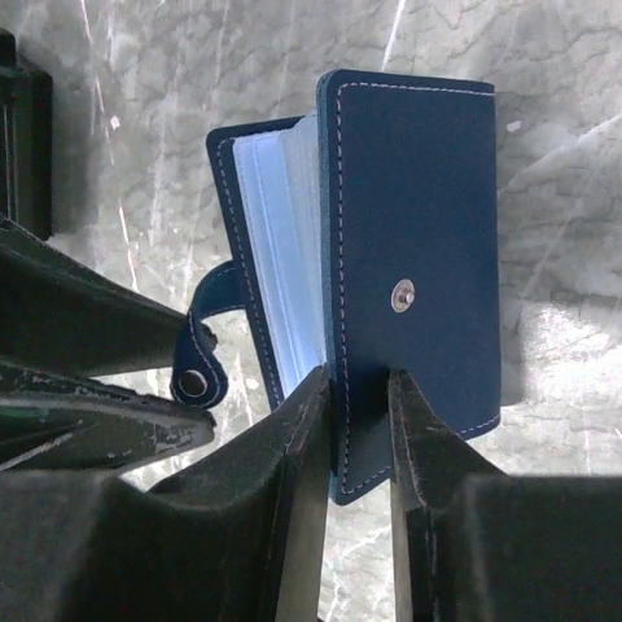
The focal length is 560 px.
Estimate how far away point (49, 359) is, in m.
0.193
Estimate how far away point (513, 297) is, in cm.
17.9
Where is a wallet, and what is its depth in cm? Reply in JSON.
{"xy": [359, 275], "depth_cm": 13.2}
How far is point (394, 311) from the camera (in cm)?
14.2
